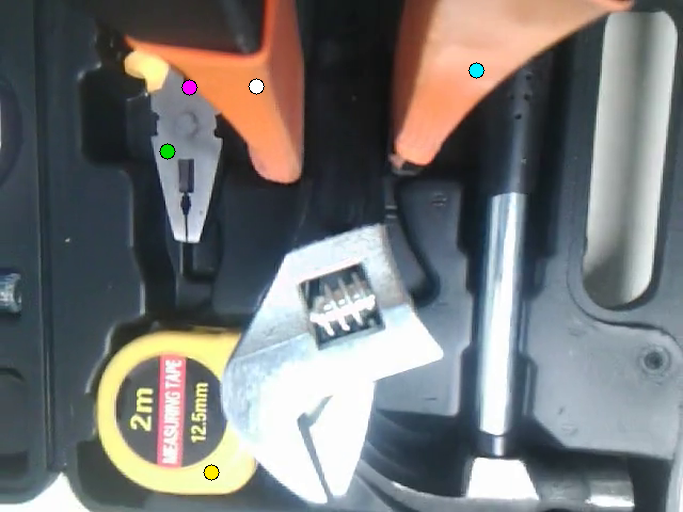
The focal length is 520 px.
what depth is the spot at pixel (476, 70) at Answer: Approximately 7.4 centimetres
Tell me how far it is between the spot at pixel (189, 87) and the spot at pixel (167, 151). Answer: Approximately 2.3 centimetres
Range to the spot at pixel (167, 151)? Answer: Approximately 18.0 centimetres
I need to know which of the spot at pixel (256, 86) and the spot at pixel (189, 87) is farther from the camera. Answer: The spot at pixel (189, 87)
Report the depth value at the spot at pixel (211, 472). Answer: Approximately 18.0 centimetres
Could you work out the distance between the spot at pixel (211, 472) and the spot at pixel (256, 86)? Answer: Approximately 14.1 centimetres
